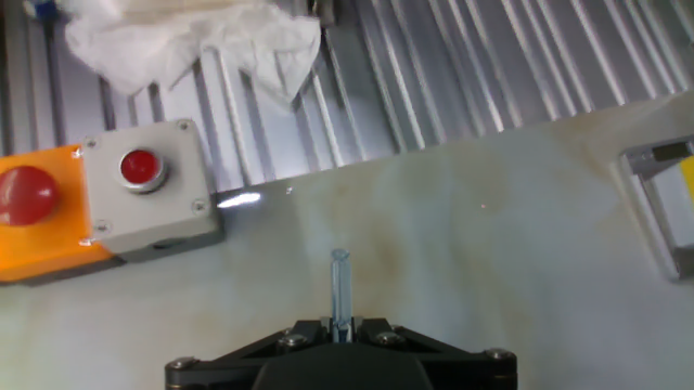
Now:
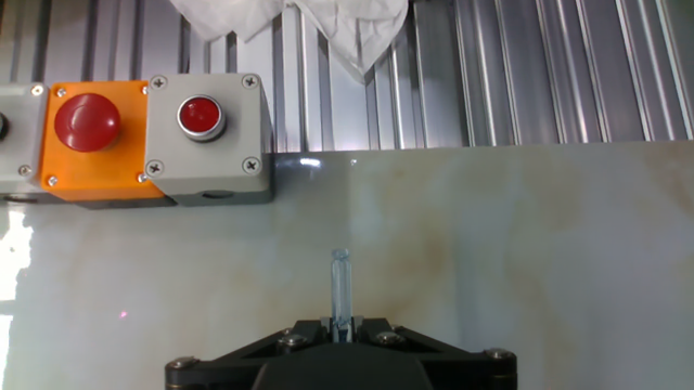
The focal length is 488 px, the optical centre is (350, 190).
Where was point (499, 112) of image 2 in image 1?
[421, 117]
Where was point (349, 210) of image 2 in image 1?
[302, 233]
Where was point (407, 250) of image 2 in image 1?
[363, 260]
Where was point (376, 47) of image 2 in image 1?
[298, 74]
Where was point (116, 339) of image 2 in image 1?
out of view
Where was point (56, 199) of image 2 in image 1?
out of view
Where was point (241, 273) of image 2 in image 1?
[206, 317]
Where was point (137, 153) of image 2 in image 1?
[80, 217]
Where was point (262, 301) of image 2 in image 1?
[233, 340]
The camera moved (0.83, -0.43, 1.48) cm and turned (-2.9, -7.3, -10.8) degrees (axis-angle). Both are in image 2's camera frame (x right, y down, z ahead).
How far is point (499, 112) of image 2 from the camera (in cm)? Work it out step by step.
Same point in image 1: (421, 117)
Lens distortion: small
Without the rotation = (421, 117) rotated by (2.9, 7.3, 10.8) degrees = (502, 110)
Disparity in x = 502 - 499 = 3 px, too small to triangulate
Estimated depth: about 42.8 cm
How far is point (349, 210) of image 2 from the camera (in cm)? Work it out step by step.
Same point in image 1: (302, 233)
Lens distortion: small
Without the rotation = (302, 233) rotated by (2.9, 7.3, 10.8) degrees = (359, 204)
Disparity in x = 359 - 349 = 10 px
Pixels from centre = 359 - 350 = 9 px
Depth = (focal length * move right - pixels from centre * move ahead) / disparity = (488 * 0.83 - 9 * 1.48) / 10 = (405.04 - 13.32) / 10 = 391.72 / 10 = 39.2 cm
